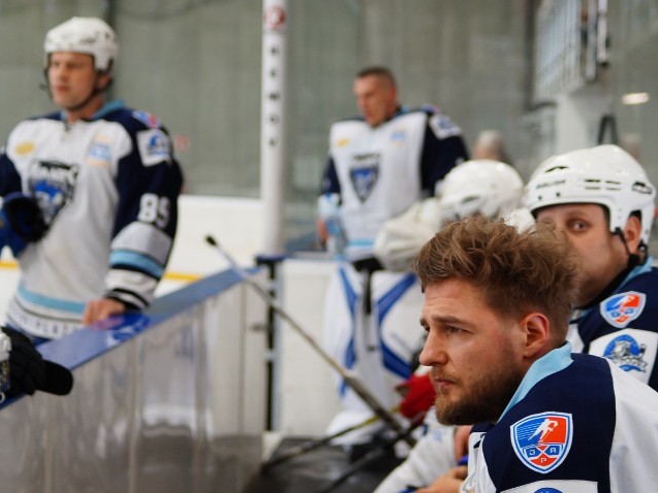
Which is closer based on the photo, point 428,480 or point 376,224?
point 428,480

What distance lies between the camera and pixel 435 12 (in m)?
9.34

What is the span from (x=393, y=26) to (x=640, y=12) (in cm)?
503

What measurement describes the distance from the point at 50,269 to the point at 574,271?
2019 mm

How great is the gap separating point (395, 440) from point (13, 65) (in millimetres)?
9574

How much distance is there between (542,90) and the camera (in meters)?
8.57

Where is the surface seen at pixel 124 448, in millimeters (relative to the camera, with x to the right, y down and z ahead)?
(-426, 421, 2321)

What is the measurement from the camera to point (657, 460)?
1.12 meters

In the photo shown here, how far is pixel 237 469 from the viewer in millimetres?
3677

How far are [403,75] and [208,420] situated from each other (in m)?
6.55

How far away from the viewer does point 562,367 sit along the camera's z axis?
1.18 metres

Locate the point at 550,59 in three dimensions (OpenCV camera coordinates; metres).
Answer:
(1.67, -1.42, 8.38)

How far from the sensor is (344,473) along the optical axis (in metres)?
4.18

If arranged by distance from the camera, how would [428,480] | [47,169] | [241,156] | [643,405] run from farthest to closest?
[241,156] → [47,169] → [428,480] → [643,405]

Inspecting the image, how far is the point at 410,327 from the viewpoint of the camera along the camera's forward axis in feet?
14.7

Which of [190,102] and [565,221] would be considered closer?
[565,221]

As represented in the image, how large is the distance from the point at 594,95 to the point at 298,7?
2.02 meters

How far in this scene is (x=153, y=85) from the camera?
472 inches

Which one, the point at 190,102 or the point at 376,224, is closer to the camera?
the point at 376,224

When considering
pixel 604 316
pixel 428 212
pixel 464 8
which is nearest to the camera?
pixel 604 316

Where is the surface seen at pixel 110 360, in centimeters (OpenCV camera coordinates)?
(-44, 23, 223)

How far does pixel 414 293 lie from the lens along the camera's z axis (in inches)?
176

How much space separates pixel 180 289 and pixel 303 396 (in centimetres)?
166
